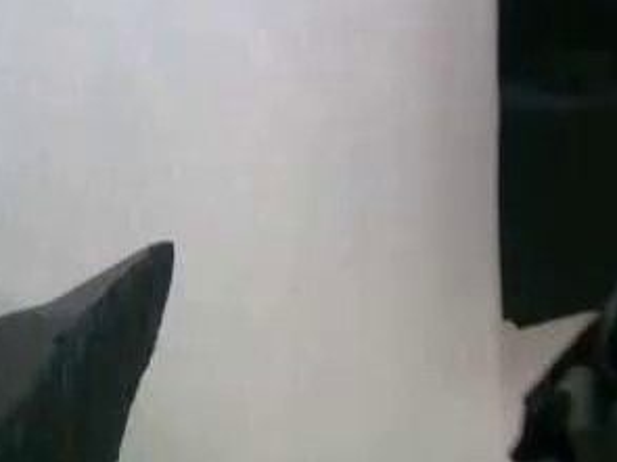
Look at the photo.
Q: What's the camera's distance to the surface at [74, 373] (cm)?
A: The camera is 9.8 cm from the surface at [74, 373].
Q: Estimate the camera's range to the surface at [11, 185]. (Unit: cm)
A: Somewhere near 56.4 cm.
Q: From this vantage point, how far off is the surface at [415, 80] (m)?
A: Looks like 0.509 m.
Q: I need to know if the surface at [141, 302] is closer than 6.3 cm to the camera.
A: no
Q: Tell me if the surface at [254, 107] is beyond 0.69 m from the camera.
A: no
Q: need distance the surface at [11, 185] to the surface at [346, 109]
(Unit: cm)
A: About 27.0 cm.
